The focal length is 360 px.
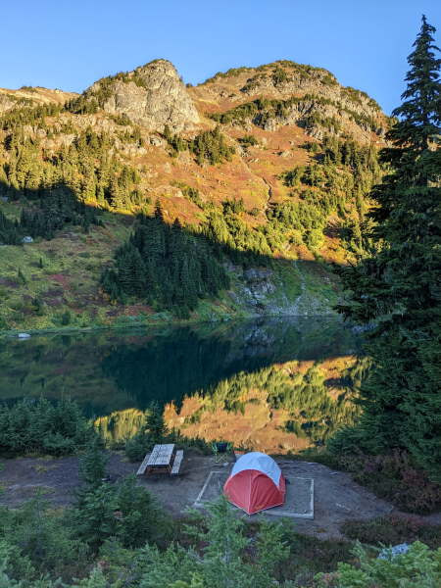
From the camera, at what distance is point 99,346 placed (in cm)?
5106

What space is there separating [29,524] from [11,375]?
31.5m

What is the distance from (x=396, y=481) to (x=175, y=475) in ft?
29.2

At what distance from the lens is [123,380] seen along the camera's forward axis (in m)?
35.6

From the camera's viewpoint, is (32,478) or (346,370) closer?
(32,478)

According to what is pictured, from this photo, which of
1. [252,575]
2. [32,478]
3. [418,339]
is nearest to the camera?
[252,575]

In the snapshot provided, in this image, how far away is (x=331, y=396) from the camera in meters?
31.5

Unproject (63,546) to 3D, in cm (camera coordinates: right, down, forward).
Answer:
(-330, 530, 751)

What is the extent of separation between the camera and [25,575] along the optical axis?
560 centimetres

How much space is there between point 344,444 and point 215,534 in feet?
48.1

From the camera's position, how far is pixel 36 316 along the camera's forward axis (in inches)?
2426

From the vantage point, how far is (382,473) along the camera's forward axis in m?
13.9

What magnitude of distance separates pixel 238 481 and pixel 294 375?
89.3ft

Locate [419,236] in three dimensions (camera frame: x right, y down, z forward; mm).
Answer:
(7343, -2111, 13180)

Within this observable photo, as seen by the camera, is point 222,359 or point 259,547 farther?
point 222,359

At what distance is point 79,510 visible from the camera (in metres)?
9.60

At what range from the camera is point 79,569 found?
24.1 feet

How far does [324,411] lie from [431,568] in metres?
26.1

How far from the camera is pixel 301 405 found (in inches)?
1158

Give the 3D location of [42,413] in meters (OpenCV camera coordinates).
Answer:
(-9.71, 6.50, 19.53)

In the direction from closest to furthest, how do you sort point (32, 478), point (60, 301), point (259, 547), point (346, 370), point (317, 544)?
point (259, 547) → point (317, 544) → point (32, 478) → point (346, 370) → point (60, 301)

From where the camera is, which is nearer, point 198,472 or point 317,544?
point 317,544

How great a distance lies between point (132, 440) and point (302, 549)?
11471 mm
